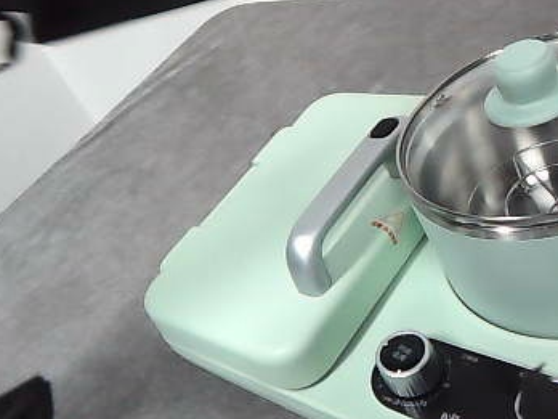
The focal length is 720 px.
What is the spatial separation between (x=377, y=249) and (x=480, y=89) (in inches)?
4.66

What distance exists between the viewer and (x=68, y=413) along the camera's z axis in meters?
0.610

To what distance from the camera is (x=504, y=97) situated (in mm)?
372

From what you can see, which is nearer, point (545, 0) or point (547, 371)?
point (547, 371)

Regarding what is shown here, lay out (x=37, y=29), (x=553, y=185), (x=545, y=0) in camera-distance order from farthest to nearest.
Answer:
(x=545, y=0)
(x=553, y=185)
(x=37, y=29)

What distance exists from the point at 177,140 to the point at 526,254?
1.992 ft

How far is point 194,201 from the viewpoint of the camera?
30.47 inches

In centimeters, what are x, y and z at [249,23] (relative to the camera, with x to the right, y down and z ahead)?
(-4.4, -27.7, 108.4)

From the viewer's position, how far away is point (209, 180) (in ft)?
2.598

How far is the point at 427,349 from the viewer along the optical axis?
0.400 meters

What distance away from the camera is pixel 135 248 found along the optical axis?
0.756m

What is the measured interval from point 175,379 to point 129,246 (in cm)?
21.7

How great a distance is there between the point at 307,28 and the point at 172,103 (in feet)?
0.683

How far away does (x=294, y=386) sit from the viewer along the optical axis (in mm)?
441

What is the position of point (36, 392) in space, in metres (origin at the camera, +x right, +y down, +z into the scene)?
(-0.039, 0.029, 0.115)

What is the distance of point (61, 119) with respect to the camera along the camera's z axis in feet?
5.326

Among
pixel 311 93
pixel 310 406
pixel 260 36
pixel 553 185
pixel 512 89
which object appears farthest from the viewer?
pixel 260 36

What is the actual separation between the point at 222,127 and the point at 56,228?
23.0 centimetres

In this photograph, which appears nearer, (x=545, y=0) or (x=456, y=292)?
(x=456, y=292)

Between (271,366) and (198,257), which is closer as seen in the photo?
(271,366)

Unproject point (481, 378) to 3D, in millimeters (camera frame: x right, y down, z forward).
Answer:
(111, 92, 393)

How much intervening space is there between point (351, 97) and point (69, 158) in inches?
20.49

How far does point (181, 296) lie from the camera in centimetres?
51.1
